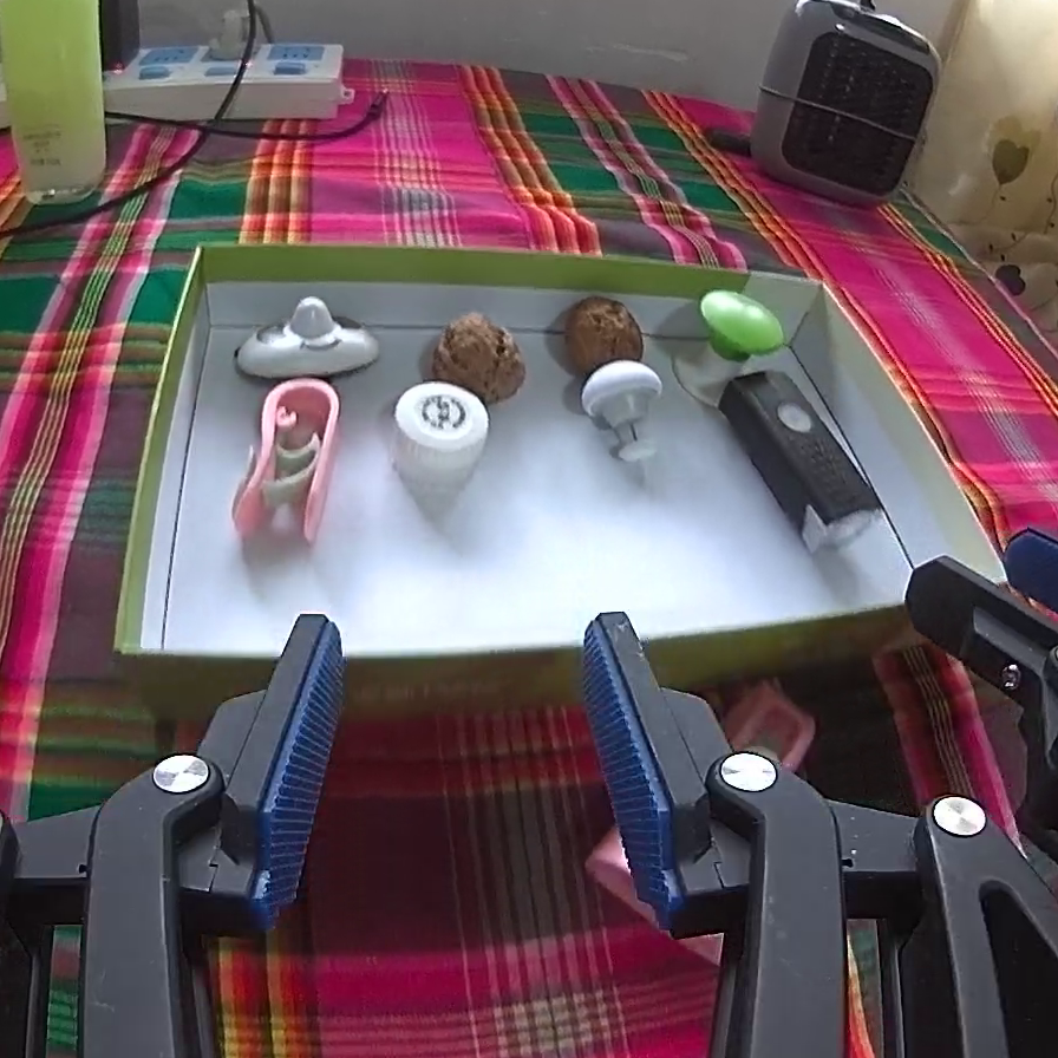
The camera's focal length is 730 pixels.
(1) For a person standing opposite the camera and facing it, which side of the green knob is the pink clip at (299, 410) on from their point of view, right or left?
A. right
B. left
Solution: A.
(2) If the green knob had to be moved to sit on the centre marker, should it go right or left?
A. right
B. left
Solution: B.
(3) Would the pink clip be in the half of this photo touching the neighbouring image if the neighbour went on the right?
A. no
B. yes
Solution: A.
